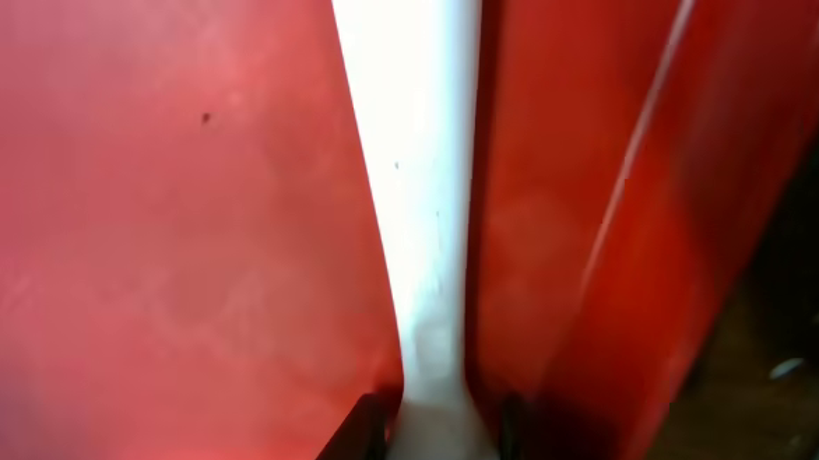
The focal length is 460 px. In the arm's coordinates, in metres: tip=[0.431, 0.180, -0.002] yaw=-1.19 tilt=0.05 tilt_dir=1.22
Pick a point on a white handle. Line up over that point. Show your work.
White handle: pixel (419, 210)
Going straight down, the gripper lands at: (440, 416)
Gap right in the image ~ -0.003 m
Gap up in the image ~ 0.046 m
Image right, in the arm's axes = (cos(yaw), sin(yaw)) = (cos(-1.19), sin(-1.19)) = (0.372, -0.928)
Image up, in the arm's axes = (-sin(yaw), cos(yaw)) = (0.928, 0.372)
Move = gap right * image right + gap up * image up = -0.003 * (0.372, -0.928) + 0.046 * (0.928, 0.372) = (0.042, 0.020) m
Target = tip + move = (0.431, 0.180) + (0.042, 0.020) = (0.473, 0.200) m
Distance to move = sqrt(0.042**2 + 0.020**2) = 0.047 m
Lined up before moving (within 0.02 m)? 0.047 >= 0.02, so no
